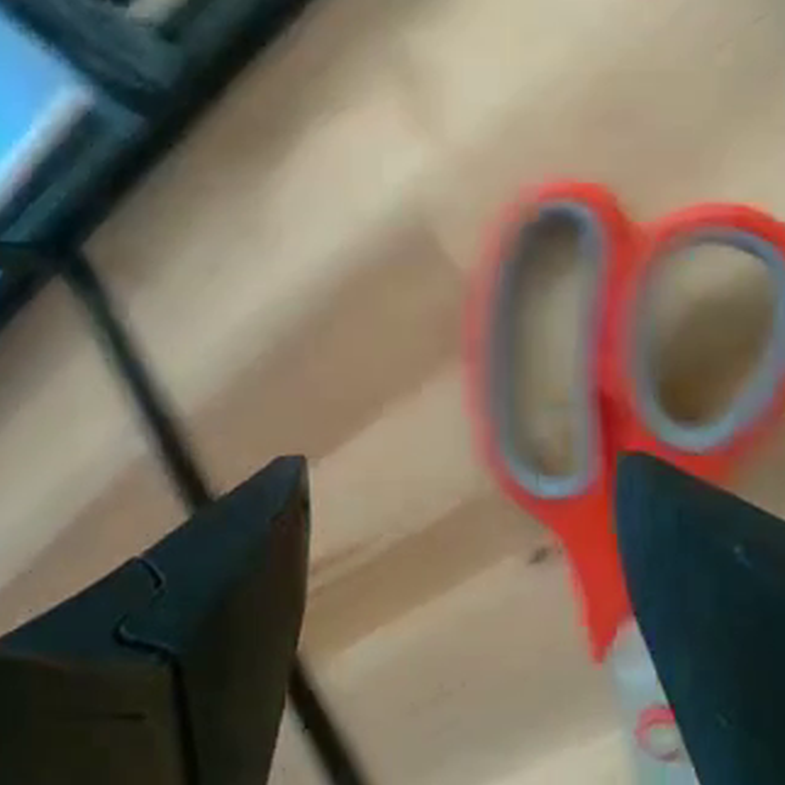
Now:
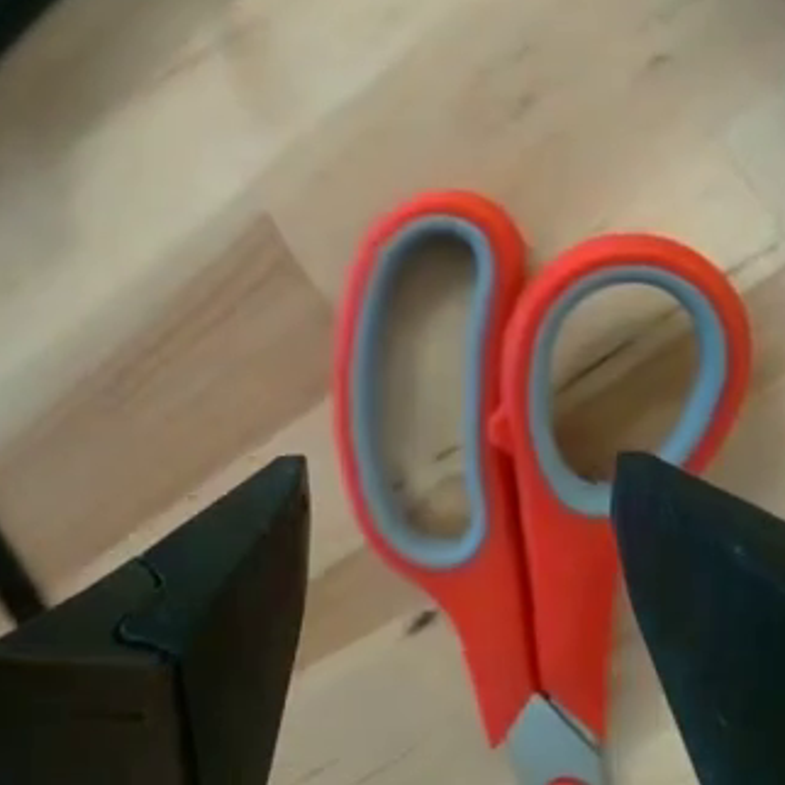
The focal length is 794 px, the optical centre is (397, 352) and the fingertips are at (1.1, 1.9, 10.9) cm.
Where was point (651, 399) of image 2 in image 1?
[745, 355]
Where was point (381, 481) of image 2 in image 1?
[507, 424]
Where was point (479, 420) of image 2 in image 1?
[589, 370]
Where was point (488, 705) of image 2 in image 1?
[596, 630]
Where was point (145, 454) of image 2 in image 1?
[316, 405]
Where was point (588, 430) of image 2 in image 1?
[689, 384]
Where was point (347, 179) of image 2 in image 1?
[486, 177]
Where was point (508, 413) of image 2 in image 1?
[612, 359]
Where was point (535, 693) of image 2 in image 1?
[628, 621]
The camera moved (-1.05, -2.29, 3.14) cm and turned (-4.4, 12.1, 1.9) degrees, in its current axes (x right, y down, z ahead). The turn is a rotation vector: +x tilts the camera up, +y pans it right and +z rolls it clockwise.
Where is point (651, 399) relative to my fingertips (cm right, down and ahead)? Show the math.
In image 1: (745, 355)
Lens distortion: small
Corrected for the turn = (745, 355) rotated by (4.4, -12.1, -1.9) degrees = (559, 287)
Parallax in y = 287 - 399 = -112 px
Pixels from centre = 287 - 352 = -65 px
Depth = (focal length × move down - pixels from centre × move ahead) / parallax = (794 × (-2.29) - (-65) × 3.14) / (-112) = (-1818.26 - (-204.1)) / (-112) = -1614.16 / (-112) = 14.4 cm
Right of the camera = (x - centre x) × depth / focal length = (651 - 397) × 14.4 / 794 = 4.6 cm
Down from the camera = (y - centre y) × depth / focal length = (399 - 352) × 14.4 / 794 = 0.9 cm
From the fingertips = (right, down, depth) - fingertips = (4.6, 0.9, 14.4) - (1.1, 1.9, 10.9) = (3.5, -1.0, 3.5) cm
Between the fingers? no
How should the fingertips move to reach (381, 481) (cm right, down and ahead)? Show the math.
In image 1: (507, 424)
Lens distortion: small
Corrected for the turn = (507, 424) rotated by (4.4, -12.1, -1.9) degrees = (340, 361)
Parallax in y = 361 - 481 = -120 px
Pixels from centre = 361 - 352 = 9 px
Depth = (focal length × move down - pixels from centre × move ahead) / parallax = (794 × (-2.29) - 9 × 3.14) / (-120) = (-1818.26 - 28.26) / (-120) = -1846.52 / (-120) = 15.4 cm
Right of the camera = (x - centre x) × depth / focal length = (381 - 397) × 15.4 / 794 = -0.3 cm
Down from the camera = (y - centre y) × depth / focal length = (481 - 352) × 15.4 / 794 = 2.5 cm
From the fingertips = (right, down, depth) - fingertips = (-0.3, 2.5, 15.4) - (1.1, 1.9, 10.9) = (-1.4, 0.6, 4.5) cm
Between the fingers? no
